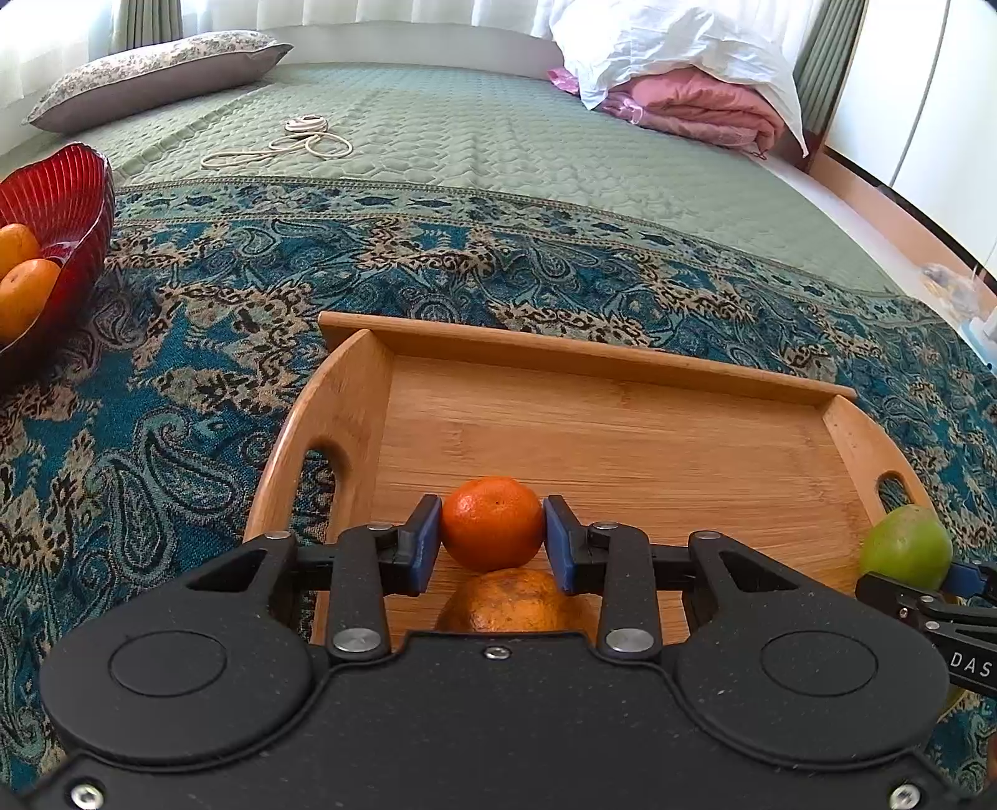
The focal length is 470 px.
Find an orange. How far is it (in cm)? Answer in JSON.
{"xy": [493, 518], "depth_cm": 13.0}
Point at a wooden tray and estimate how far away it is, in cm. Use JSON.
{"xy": [670, 445], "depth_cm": 23.3}
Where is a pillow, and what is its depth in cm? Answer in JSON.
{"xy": [610, 43], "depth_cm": 88.3}
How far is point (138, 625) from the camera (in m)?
0.05
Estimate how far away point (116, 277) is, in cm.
25.6
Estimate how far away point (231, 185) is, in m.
0.37
